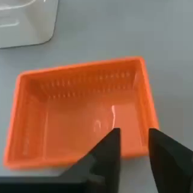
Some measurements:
Distance, the orange basket located at (81,115) to the spot at pixel (182,121)? Use cm.

14.0 cm

What's the range from the camera to the orange basket located at (81,115)? Use cm.

27.8 cm

Guess how far the spot at pixel (73,21) is from the lens. Use cm.

38.3 cm

For the log: distance between the spot at pixel (3,109) and the spot at pixel (0,80)? Use cm.

5.8 cm

From where this photo was taken, how far away is the spot at pixel (0,80)? Use cm.

34.2 cm

Of the spot at pixel (176,161) and the spot at pixel (184,77), which is a longer way from the camera?

The spot at pixel (184,77)

What's the distance to the spot at pixel (166,105) from the camera position? Use cm.

26.8 cm

